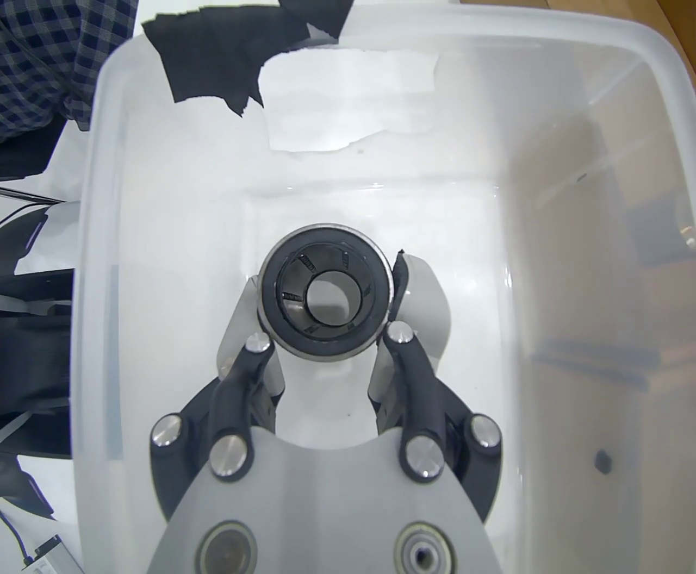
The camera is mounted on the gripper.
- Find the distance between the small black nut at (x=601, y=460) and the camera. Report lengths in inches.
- 4 in
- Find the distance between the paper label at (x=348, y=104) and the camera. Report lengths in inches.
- 4 in
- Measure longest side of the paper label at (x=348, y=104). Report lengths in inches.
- 3 in
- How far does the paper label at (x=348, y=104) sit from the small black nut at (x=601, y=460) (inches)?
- 8 in
